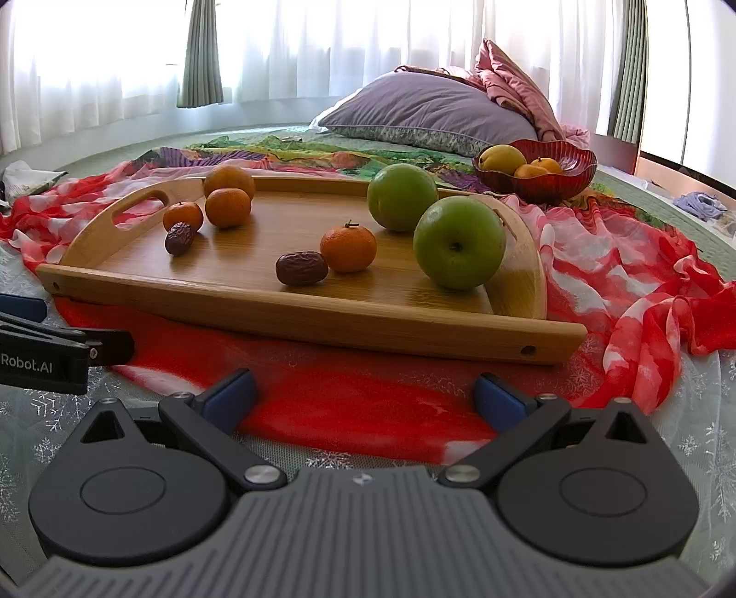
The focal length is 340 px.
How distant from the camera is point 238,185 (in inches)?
11.44

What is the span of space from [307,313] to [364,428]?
0.196ft

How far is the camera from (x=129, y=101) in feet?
3.467

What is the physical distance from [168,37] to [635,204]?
200.3 centimetres

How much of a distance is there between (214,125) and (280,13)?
29.09 inches

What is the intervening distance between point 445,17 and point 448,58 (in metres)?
0.217

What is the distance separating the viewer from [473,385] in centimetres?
14.9

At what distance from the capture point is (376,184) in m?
0.263

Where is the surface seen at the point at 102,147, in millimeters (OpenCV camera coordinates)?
(-1104, -612, 1029)

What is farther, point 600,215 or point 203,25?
point 203,25

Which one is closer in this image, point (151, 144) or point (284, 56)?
point (151, 144)

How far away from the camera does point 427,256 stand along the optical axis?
0.647ft

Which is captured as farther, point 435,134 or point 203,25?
point 203,25

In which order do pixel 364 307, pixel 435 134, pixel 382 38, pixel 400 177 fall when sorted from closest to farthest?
1. pixel 364 307
2. pixel 400 177
3. pixel 435 134
4. pixel 382 38

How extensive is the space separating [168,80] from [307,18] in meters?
0.761

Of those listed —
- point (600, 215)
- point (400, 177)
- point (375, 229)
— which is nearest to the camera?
point (400, 177)

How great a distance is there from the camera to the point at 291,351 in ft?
0.536

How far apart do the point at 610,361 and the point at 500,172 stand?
387 millimetres

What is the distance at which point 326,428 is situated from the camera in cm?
12.5

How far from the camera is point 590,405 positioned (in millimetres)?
124

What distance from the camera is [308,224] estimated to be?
0.951 feet

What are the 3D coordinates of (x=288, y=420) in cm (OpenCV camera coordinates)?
(-3.0, 5.0, 12.7)

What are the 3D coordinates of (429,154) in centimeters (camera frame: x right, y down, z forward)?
(13.7, -29.8, 68.7)
